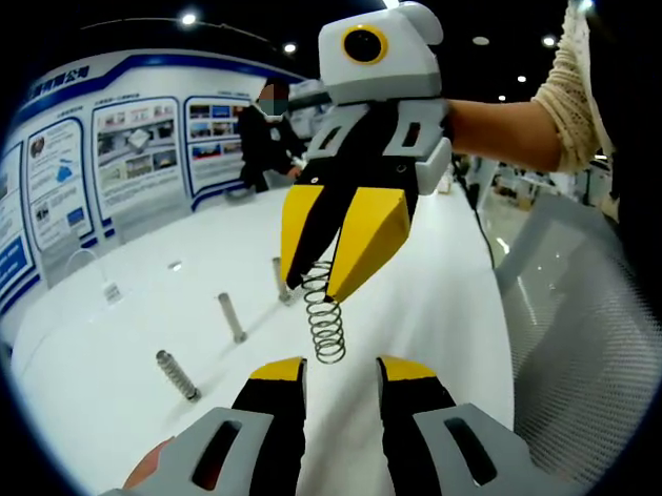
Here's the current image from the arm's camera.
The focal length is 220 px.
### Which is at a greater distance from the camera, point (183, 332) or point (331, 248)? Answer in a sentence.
Point (331, 248) sits farther back.

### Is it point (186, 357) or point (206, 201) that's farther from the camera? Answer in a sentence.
The farther one is point (206, 201).

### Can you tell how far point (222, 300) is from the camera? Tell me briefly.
Roughly 0.193 m.

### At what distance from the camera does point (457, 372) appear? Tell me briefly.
Looks like 0.152 m.

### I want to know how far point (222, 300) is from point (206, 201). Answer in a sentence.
The distance is about 2.336 m.

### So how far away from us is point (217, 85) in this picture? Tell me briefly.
Roughly 1.786 m.

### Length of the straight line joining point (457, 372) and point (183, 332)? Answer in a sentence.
I get 0.305 m.

